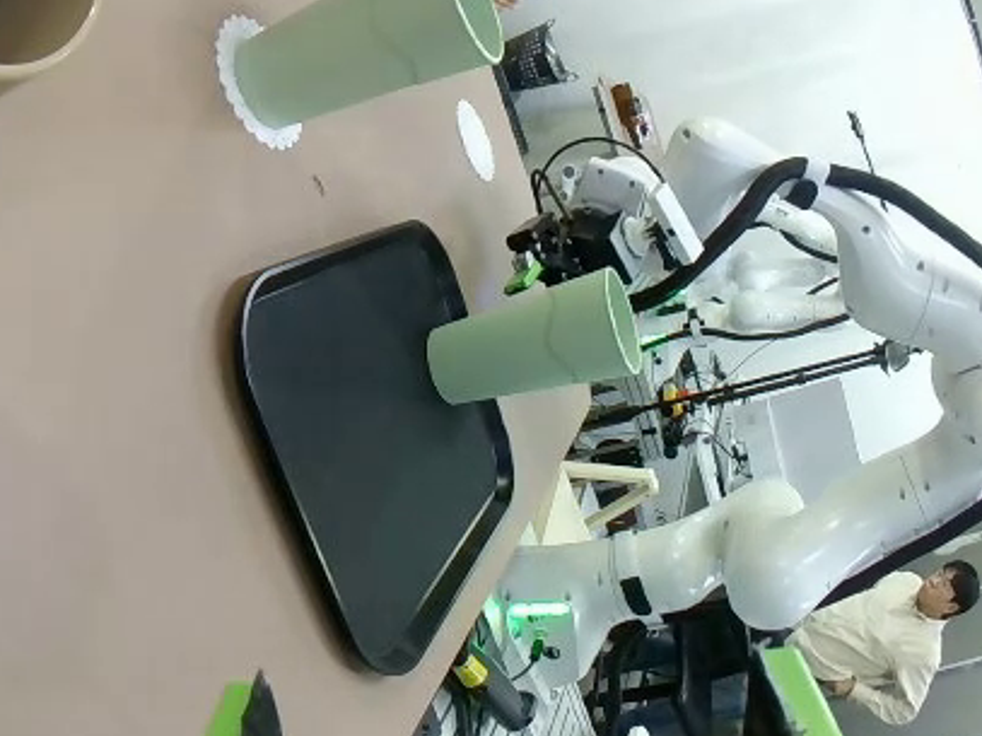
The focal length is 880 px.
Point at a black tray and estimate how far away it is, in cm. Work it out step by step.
Position in the image: (392, 476)
Endpoints: (322, 251), (443, 615)
Size in the image = sqrt((443 - 322)^2 + (615 - 251)^2) = 384 px
Actual size: about 26.3 cm
Distance from the camera = focal length * actual size / size in the image = 880 * 26.3 / 384 = 60.3 cm
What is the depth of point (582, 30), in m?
2.918
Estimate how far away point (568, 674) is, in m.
1.092
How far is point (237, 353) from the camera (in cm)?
44.8
